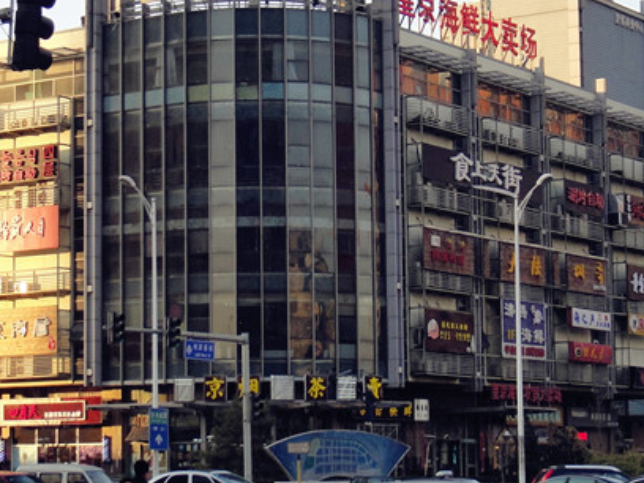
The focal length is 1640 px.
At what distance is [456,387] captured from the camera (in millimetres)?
77627

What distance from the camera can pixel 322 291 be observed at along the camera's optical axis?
70.7 metres

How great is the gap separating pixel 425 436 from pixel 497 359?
5752mm

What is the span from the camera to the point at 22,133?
252 ft

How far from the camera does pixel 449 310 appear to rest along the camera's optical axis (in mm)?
76069

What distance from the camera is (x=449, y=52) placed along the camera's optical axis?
78484 millimetres

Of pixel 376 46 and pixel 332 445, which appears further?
pixel 376 46

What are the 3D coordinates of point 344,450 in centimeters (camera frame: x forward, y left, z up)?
(5647, -78, -718)

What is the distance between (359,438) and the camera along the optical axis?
5673 centimetres

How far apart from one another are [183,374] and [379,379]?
29.7 ft

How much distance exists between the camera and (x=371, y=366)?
236ft

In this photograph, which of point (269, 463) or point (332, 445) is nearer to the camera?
point (332, 445)

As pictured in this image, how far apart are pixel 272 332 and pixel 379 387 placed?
7271 millimetres

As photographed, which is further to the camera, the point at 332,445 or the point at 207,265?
the point at 207,265

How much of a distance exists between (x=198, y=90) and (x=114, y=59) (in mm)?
4638

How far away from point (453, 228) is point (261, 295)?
11.8 metres

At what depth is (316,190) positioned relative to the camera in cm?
7093

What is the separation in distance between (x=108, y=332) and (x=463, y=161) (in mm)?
18445

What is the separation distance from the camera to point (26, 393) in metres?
76.3

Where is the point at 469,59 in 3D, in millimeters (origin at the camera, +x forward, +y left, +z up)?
(79323, -7126, 8807)

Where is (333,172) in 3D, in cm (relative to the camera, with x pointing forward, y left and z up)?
(7118, -51, 298)
